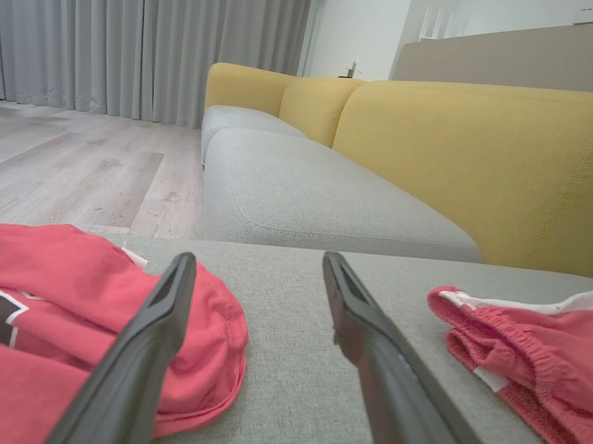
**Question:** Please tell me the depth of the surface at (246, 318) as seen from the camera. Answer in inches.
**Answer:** About 9.9 in

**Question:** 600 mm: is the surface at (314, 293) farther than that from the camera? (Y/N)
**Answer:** N

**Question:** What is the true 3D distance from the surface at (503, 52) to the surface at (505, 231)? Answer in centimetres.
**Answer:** About 80.5 cm

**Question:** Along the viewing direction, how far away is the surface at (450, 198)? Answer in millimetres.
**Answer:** About 894 mm

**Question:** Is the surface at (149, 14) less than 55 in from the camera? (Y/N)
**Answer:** N

